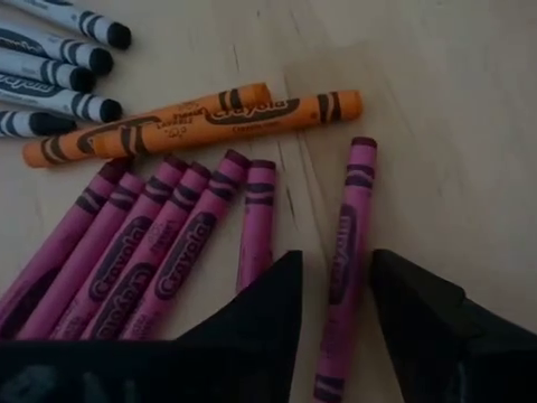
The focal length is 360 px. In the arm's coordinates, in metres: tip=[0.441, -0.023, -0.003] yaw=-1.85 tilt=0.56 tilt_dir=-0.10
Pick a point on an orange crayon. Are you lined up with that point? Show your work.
Orange crayon: pixel (58, 150)
Going straight down, the gripper lands at: (347, 268)
Offset right in the picture ≈ -0.093 m
Offset up in the picture ≈ 0.038 m
Picture right, in the arm's axes = (cos(yaw), sin(yaw)) = (cos(-1.85), sin(-1.85)) = (-0.276, -0.961)
Picture up, in the arm's axes = (-sin(yaw), cos(yaw)) = (0.961, -0.276)
Move = offset right × picture right + offset up × picture up = -0.093 × (-0.276, -0.961) + 0.038 × (0.961, -0.276) = (0.062, 0.079) m
Target = tip + move = (0.441, -0.023) + (0.062, 0.079) = (0.503, 0.056) m
Length of the move = √(0.062² + 0.079²) = 0.100 m
Lined up (within 0.02 m)? 0.100 ≥ 0.02, so no
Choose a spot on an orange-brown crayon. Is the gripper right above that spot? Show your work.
Orange-brown crayon: pixel (335, 106)
Going straight down, the gripper lands at: (347, 268)
Offset right in the picture ≈ -0.003 m
Offset up in the picture ≈ 0.049 m
Picture right, in the arm's axes = (cos(yaw), sin(yaw)) = (cos(-1.85), sin(-1.85)) = (-0.276, -0.961)
Picture up, in the arm's axes = (-sin(yaw), cos(yaw)) = (0.961, -0.276)
Move = offset right × picture right + offset up × picture up = -0.003 × (-0.276, -0.961) + 0.049 × (0.961, -0.276) = (0.048, -0.011) m
Target = tip + move = (0.441, -0.023) + (0.048, -0.011) = (0.489, -0.034) m
Length of the move = √(0.048² + (-0.011)²) = 0.049 m
Lined up (within 0.02 m)? 0.049 ≥ 0.02, so no
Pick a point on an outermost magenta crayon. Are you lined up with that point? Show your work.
Outermost magenta crayon: pixel (6, 318)
Going straight down, the gripper lands at: (347, 268)
Offset right in the picture ≈ -0.105 m
Offset up in the picture ≈ -0.015 m
Picture right, in the arm's axes = (cos(yaw), sin(yaw)) = (cos(-1.85), sin(-1.85)) = (-0.276, -0.961)
Picture up, in the arm's axes = (-sin(yaw), cos(yaw)) = (0.961, -0.276)
Move = offset right × picture right + offset up × picture up = -0.105 × (-0.276, -0.961) + (-0.015) × (0.961, -0.276) = (0.015, 0.105) m
Target = tip + move = (0.441, -0.023) + (0.015, 0.105) = (0.456, 0.082) m
Length of the move = √(0.015² + 0.105²) = 0.106 m
Lined up (within 0.02 m)? 0.106 ≥ 0.02, so no
